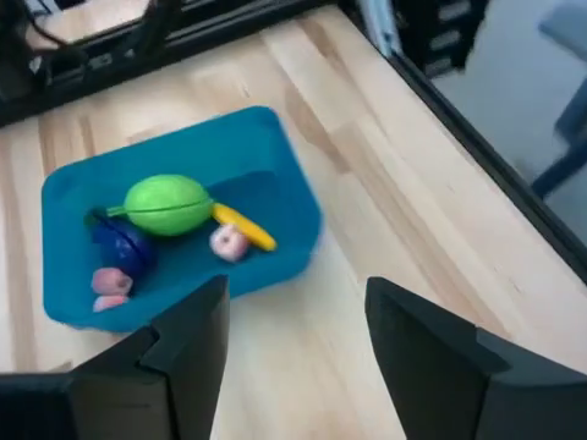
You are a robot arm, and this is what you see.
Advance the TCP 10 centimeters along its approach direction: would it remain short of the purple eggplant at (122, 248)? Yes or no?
Yes.
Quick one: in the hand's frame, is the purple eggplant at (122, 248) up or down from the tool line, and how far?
Down 7 centimeters.
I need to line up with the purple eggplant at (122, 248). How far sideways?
Left 12 centimeters.
